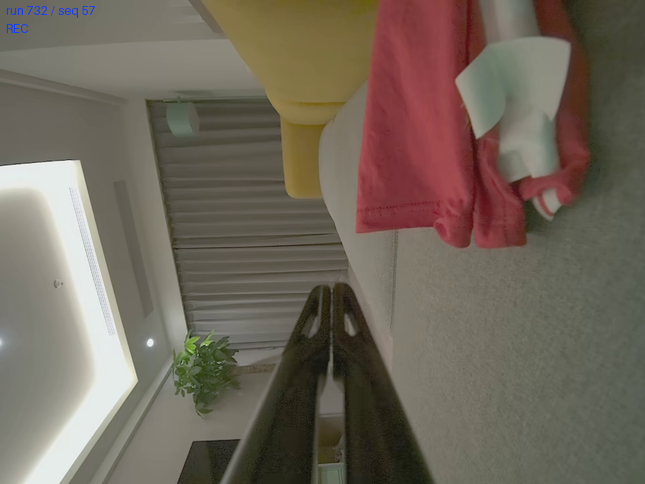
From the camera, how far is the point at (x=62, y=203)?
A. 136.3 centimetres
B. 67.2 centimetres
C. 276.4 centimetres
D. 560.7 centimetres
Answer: C. 276.4 centimetres
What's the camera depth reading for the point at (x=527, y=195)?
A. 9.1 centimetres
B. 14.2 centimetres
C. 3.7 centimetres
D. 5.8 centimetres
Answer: B. 14.2 centimetres
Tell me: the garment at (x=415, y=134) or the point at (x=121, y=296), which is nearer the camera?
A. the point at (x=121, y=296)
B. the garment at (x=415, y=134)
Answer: B. the garment at (x=415, y=134)
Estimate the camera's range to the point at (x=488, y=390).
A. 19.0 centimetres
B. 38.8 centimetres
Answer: A. 19.0 centimetres
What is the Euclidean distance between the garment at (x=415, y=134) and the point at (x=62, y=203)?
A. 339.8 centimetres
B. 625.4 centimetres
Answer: A. 339.8 centimetres
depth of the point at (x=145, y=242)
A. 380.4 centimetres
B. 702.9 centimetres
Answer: A. 380.4 centimetres
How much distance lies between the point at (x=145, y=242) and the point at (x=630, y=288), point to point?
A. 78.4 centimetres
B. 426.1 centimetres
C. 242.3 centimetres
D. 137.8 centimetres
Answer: B. 426.1 centimetres
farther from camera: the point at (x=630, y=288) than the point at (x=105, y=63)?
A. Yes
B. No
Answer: B. No
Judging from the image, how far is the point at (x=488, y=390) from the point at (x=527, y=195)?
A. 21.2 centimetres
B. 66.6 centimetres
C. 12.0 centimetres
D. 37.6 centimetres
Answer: C. 12.0 centimetres
